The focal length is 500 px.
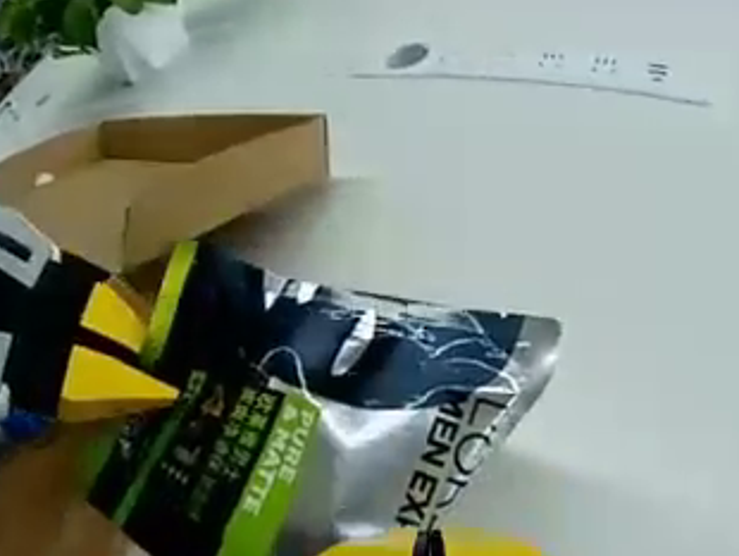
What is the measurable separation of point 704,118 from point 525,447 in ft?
0.813

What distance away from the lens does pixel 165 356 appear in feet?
0.585

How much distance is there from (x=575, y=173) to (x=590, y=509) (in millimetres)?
188

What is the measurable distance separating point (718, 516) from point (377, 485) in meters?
0.134

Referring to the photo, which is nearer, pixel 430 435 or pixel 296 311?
pixel 430 435

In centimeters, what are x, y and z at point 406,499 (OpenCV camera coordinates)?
(0.9, 6.3, 13.3)

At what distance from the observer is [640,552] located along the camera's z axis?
0.147 m

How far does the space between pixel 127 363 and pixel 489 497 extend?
15.0 cm

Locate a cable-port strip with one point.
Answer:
(559,65)

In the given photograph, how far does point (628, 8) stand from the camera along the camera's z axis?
0.375 meters

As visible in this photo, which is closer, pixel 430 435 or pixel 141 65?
pixel 430 435

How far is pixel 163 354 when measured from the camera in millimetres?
178

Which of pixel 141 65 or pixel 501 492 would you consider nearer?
pixel 501 492

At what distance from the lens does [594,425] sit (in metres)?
0.185

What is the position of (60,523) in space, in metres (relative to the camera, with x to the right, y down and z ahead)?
(-0.150, 0.111, 0.184)

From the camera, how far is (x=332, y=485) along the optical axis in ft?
0.466

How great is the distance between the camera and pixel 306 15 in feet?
1.879

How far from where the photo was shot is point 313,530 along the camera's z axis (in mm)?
137

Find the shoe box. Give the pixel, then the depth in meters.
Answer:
(153,199), 0.209 meters
